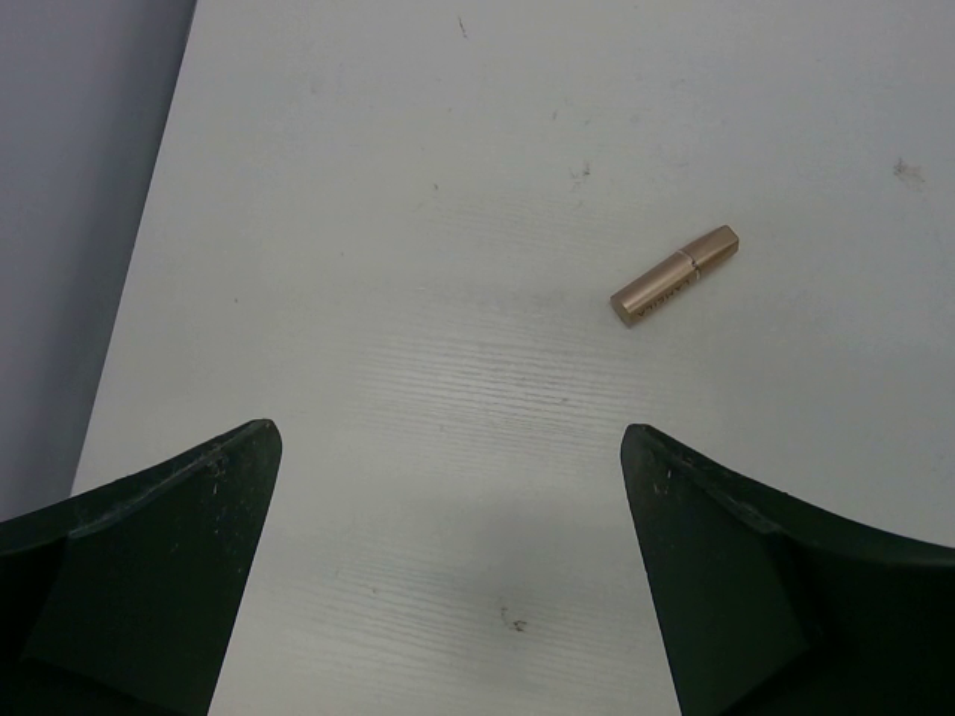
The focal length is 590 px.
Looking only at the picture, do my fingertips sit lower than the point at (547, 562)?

No.

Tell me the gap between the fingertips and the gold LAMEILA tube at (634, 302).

22 centimeters.

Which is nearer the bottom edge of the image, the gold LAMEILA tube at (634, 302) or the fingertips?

The fingertips.

